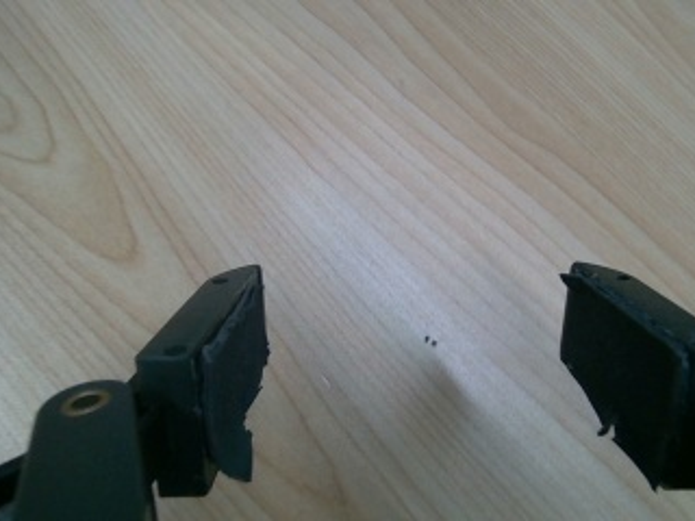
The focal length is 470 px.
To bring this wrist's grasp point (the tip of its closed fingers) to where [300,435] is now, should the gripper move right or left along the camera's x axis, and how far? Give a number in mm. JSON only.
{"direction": "left", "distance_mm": 27}

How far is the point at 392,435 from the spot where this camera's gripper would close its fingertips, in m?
0.037

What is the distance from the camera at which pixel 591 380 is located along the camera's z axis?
0.272 ft

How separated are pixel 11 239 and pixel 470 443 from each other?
12.4 cm

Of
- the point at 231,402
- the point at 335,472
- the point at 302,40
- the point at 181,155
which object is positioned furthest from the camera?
the point at 302,40

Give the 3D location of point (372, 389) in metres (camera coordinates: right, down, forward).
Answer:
(0.006, 0.033, 0.119)

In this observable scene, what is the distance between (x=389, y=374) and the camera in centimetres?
12.1

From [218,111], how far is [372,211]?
0.055 m

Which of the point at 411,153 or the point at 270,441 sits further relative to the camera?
the point at 411,153

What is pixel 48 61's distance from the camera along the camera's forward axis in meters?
0.141

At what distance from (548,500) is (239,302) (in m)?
0.093

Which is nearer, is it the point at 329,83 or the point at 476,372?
the point at 476,372

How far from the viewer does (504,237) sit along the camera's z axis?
143 mm

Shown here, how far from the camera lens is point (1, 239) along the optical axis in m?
0.120

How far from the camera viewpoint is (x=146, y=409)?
0.066 metres

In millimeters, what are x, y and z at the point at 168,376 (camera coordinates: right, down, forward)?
(-24, 16, 65)

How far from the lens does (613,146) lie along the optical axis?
167mm

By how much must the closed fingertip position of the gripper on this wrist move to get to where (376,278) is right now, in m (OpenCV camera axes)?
(-0.008, -0.002, 0.019)

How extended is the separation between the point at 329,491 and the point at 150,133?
107 mm

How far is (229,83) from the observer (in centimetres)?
14.8

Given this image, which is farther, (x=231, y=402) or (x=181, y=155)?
(x=181, y=155)

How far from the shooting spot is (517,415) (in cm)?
12.2

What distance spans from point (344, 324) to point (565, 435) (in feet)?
0.216

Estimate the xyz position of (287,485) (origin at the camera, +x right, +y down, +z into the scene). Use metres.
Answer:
(-0.013, 0.051, 0.108)

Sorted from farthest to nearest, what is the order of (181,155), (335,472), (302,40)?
(302,40)
(181,155)
(335,472)

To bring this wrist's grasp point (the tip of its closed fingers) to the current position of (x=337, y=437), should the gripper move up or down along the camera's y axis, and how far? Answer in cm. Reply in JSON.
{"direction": "down", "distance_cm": 3.6}
